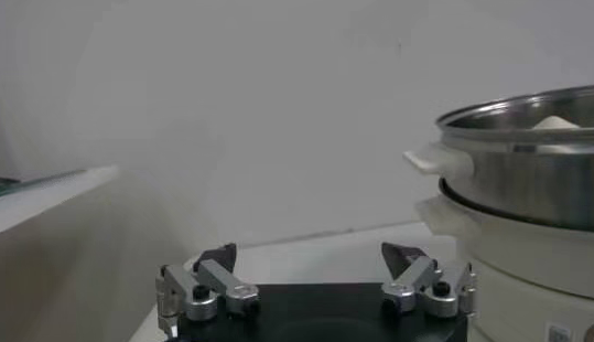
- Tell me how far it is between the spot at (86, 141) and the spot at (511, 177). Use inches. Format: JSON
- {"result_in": 27.2}
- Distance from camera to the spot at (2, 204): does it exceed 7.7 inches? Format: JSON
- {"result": true}
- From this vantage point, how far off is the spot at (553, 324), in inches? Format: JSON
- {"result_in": 11.3}
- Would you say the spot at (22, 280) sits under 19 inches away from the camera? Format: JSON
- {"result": false}
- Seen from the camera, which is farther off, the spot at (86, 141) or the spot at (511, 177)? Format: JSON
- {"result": "spot at (86, 141)"}
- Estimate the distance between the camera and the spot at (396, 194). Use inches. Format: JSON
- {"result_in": 26.9}
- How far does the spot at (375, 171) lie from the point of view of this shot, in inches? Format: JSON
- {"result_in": 26.6}
